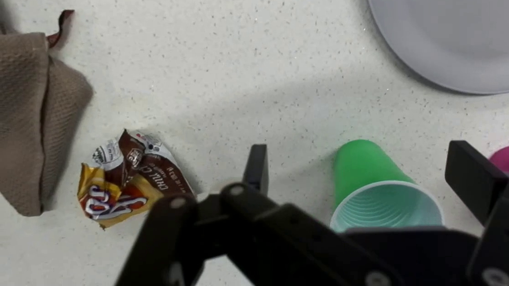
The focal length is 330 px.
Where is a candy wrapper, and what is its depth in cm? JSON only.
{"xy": [130, 172], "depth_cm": 32.6}
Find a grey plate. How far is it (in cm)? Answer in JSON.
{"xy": [479, 16], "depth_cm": 32.0}
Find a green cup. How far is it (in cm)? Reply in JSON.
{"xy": [380, 198], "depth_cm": 32.3}
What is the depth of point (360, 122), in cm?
36.1
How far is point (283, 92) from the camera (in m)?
0.349
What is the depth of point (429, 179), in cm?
38.6
